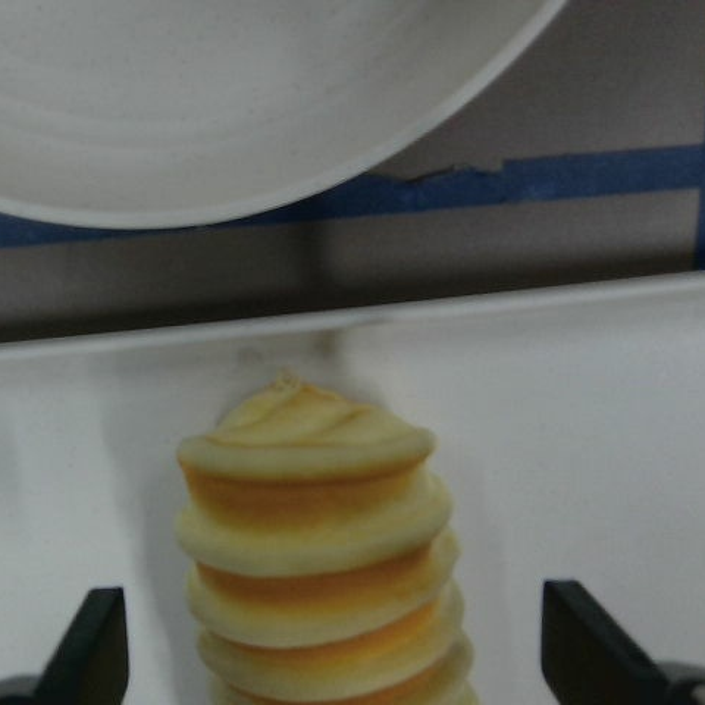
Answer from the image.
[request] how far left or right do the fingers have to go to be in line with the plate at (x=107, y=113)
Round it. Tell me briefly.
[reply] That's 5 cm left.
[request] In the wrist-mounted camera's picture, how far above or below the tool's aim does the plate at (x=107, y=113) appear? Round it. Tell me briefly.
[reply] I'd say 11 cm up.
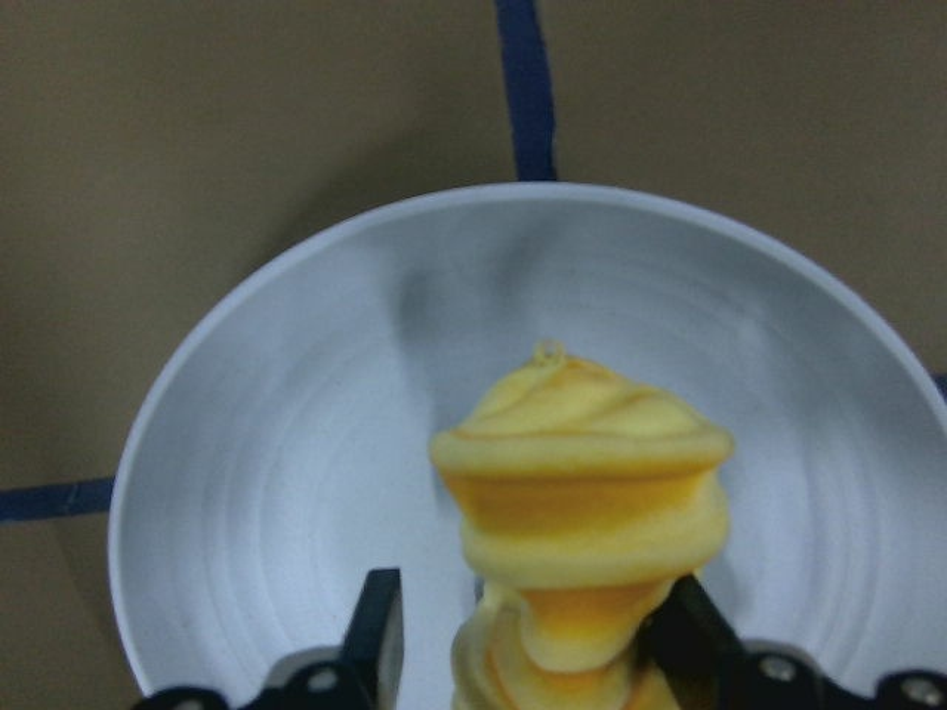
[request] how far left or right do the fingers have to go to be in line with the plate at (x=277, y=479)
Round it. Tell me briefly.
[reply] That's 6 cm left.
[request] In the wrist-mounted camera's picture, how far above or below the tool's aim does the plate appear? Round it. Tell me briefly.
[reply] I'd say 2 cm up.
